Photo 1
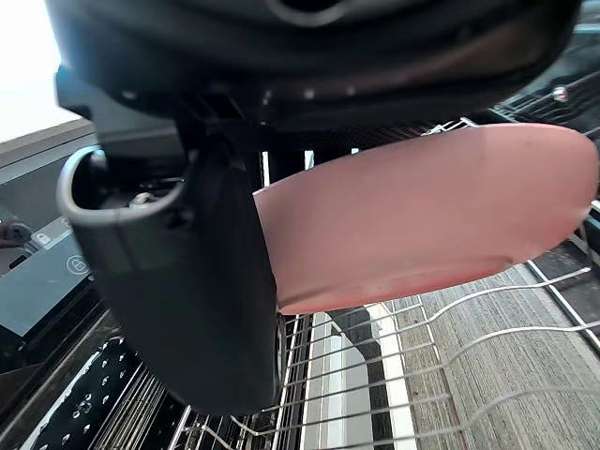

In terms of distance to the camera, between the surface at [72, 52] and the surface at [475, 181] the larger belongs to the surface at [475, 181].
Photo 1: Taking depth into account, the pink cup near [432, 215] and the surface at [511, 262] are 35 millimetres apart.
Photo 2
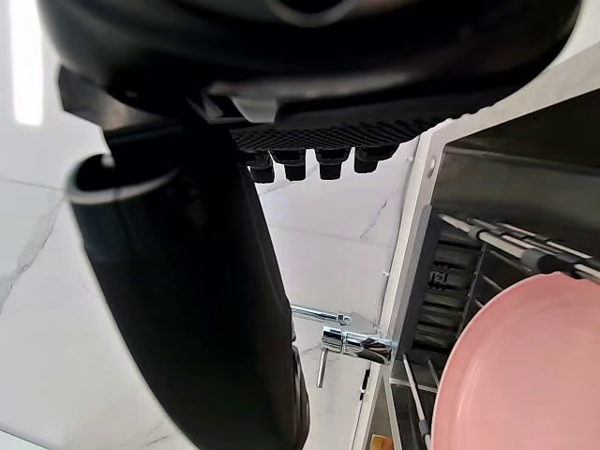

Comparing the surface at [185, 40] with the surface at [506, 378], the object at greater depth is the surface at [506, 378].
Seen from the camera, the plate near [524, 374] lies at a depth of 190 millimetres.
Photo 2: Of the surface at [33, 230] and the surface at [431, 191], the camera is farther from the surface at [33, 230].
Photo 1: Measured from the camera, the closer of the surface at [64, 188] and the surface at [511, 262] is the surface at [64, 188].
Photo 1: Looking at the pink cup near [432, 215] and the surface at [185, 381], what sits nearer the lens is the surface at [185, 381].
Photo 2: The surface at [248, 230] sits 57 millimetres from the camera.
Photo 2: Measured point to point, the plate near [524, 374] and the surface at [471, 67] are 224 millimetres apart.
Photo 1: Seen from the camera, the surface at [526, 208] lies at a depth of 85 millimetres.
